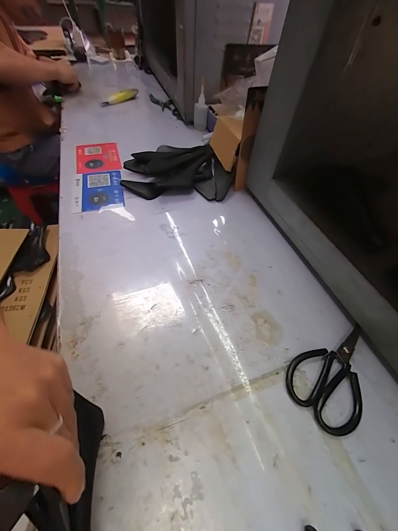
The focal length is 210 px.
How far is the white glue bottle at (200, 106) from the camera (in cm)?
72.7
